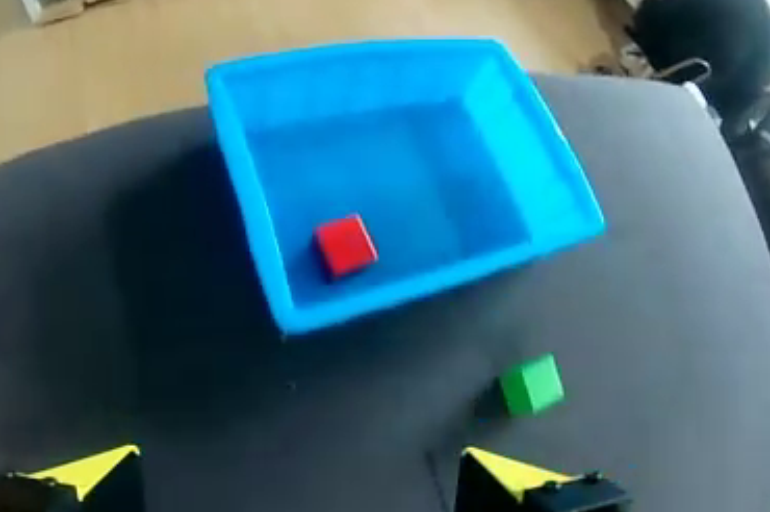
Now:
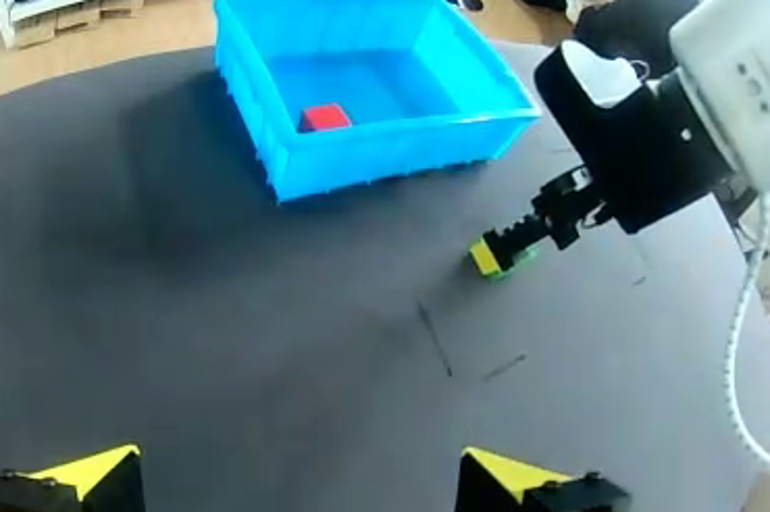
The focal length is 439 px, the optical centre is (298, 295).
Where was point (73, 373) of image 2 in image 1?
hidden
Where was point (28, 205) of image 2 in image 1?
[20, 323]
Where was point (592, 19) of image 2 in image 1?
[653, 10]
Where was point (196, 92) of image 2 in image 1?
[196, 177]
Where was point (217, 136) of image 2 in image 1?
[218, 243]
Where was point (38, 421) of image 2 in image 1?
out of view
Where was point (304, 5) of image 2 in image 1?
[325, 67]
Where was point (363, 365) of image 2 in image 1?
out of view
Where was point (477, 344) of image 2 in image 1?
hidden
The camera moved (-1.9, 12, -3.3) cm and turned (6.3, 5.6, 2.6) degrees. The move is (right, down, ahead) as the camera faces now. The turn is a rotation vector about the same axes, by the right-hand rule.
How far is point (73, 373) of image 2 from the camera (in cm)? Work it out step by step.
Same point in image 1: hidden, so can't triangulate
Depth by eye ~ 23.3 cm
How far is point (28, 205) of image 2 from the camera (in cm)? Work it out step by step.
Same point in image 1: (20, 323)
Lens distortion: too large to triangulate
Depth by eye ~ 26.6 cm
